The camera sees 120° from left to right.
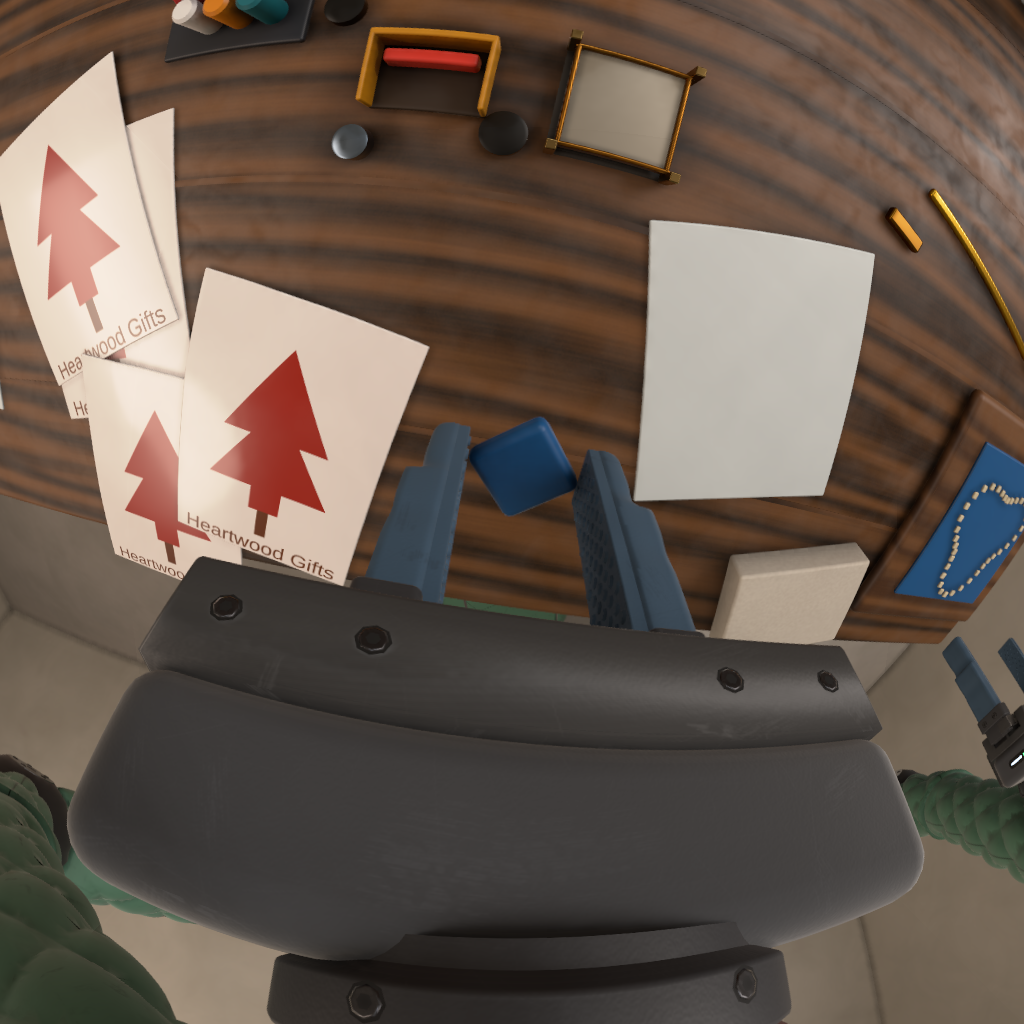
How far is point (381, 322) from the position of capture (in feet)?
1.225

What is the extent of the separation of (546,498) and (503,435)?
0.024 meters

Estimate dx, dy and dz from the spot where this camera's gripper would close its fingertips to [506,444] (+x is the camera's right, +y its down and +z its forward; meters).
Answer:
(-0.005, -0.005, -0.012)

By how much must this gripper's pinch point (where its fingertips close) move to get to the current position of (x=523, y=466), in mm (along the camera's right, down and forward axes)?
(0, 1, -9)

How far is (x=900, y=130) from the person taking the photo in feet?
0.785

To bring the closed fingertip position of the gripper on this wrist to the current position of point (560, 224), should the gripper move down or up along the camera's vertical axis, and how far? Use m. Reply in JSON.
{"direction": "up", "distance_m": 0.204}

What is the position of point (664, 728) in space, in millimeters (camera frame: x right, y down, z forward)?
(19, 27, 56)

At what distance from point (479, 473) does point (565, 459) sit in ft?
0.085

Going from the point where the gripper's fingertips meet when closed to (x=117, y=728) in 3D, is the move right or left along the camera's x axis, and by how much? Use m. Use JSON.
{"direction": "left", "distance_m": 0.047}

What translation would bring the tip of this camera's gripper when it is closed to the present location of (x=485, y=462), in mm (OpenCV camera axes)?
(-11, 0, -9)

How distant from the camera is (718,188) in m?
0.302

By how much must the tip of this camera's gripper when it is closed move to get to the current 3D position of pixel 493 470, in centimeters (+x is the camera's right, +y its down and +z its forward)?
(-0.9, 0.3, -0.8)

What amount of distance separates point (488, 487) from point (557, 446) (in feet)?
0.080

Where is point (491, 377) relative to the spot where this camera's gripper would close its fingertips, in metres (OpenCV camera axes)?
(-0.021, -0.098, 0.250)

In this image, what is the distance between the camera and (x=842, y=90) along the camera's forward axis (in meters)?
0.231

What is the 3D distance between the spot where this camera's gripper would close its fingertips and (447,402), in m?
0.282

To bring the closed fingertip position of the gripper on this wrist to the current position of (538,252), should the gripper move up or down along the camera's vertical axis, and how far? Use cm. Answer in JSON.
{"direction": "up", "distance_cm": 18.5}

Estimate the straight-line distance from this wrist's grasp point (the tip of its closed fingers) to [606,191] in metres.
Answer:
0.285

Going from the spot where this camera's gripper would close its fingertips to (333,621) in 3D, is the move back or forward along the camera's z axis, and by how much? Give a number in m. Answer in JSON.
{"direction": "back", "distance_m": 0.092}

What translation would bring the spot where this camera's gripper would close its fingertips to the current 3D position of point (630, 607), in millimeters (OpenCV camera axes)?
(20, 33, -59)
